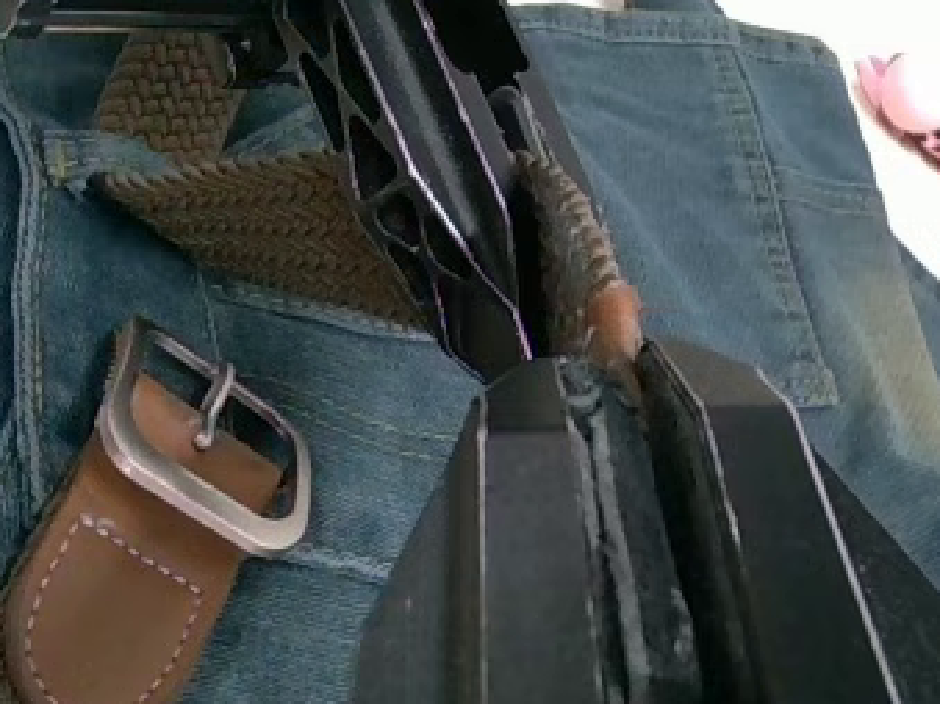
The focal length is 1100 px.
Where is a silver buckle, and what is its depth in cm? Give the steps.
Position in the image: (264, 533)
Edges: (113, 383), (309, 502)
Apparent size = √((309 - 113)² + (502 - 383)²) = 229 px
True size ≈ 3.9 cm
Depth = focal length · true size / apparent size = 1100 · 3.9 / 229 = 18.7 cm
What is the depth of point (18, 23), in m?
0.15
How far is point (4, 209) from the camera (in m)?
0.21
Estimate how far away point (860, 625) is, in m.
0.06
